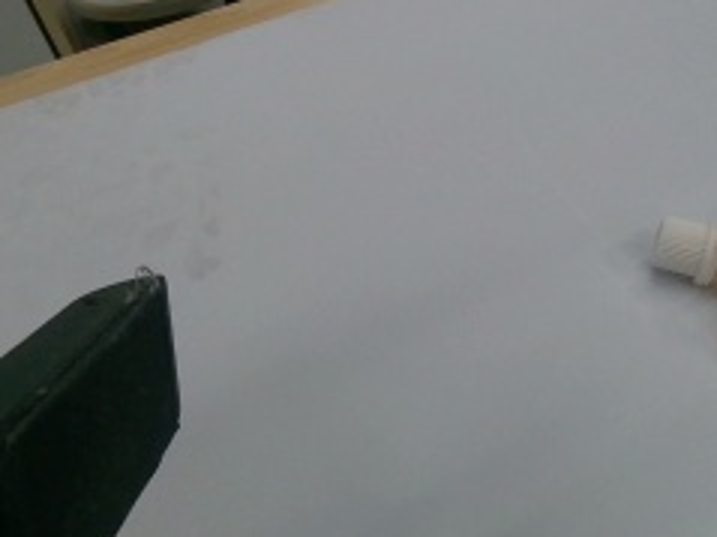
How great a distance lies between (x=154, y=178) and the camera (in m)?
0.29

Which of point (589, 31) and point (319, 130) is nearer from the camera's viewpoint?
point (319, 130)

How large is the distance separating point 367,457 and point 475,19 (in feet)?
0.86

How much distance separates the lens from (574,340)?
0.658 feet

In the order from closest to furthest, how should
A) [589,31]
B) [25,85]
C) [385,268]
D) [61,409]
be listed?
[61,409], [385,268], [589,31], [25,85]

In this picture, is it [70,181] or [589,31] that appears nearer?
[70,181]

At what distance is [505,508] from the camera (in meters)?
0.17

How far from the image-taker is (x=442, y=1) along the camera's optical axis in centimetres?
37.6

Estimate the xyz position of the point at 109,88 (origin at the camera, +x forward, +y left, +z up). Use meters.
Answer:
(0.358, 0.134, 0.097)

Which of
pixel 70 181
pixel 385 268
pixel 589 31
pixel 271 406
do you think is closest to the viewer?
pixel 271 406

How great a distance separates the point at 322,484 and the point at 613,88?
22.0cm

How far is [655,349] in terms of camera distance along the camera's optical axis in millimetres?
194

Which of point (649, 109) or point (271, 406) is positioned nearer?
point (271, 406)

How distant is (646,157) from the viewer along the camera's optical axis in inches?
10.01

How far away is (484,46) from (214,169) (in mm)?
153

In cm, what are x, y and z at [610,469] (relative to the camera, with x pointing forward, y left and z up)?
(17.1, -6.8, -5.4)

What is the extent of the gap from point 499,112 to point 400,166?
0.184ft

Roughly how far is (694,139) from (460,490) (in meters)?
0.18

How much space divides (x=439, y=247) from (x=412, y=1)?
207 millimetres

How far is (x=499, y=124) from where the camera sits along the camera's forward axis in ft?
0.94

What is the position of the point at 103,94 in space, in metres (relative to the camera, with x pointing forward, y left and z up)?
(0.354, 0.135, 0.093)

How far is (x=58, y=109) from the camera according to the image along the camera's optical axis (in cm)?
35.1

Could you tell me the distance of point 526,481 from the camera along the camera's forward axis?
0.17 meters
